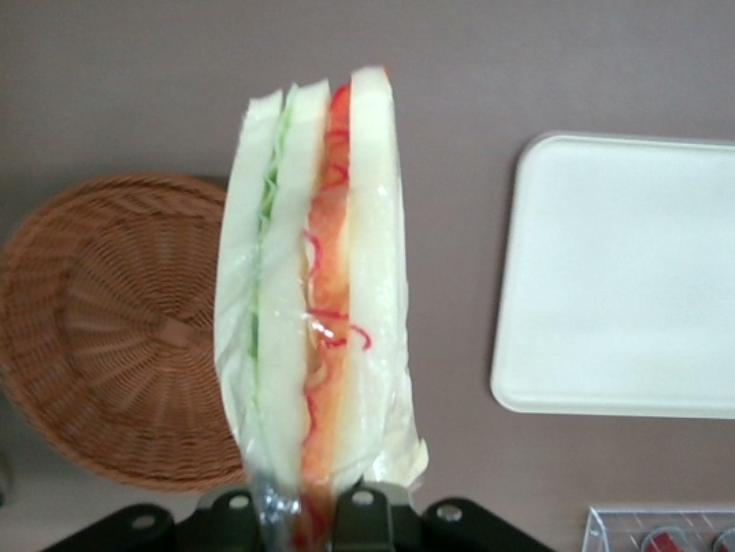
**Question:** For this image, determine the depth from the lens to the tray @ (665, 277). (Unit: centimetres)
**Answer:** Approximately 48.9 cm.

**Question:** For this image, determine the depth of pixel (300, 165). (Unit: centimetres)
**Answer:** Approximately 15.4 cm.

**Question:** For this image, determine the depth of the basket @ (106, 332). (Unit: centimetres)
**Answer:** Approximately 49.3 cm.

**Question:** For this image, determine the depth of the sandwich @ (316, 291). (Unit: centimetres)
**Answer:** Approximately 13.3 cm.

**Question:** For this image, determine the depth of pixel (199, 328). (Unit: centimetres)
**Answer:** Approximately 48.9 cm.

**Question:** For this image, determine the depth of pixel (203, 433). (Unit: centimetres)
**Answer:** Approximately 52.3 cm.

